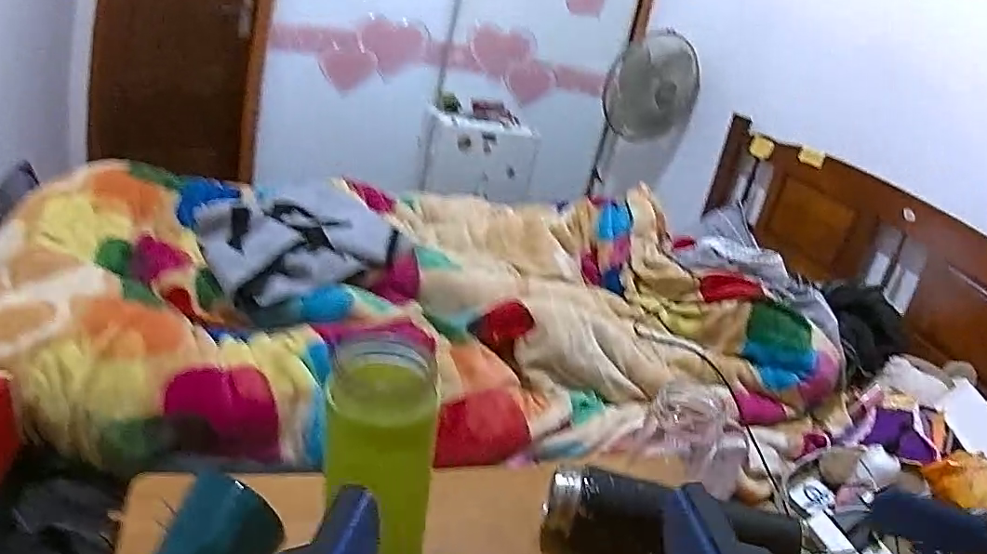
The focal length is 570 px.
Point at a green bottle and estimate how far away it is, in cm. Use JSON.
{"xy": [382, 401], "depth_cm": 27.7}
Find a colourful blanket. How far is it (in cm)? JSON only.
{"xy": [542, 309], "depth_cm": 84.1}
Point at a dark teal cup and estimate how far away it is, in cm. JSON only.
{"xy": [222, 539], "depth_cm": 29.7}
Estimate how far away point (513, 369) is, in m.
0.835
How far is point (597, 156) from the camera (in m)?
2.292
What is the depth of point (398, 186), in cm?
226.1
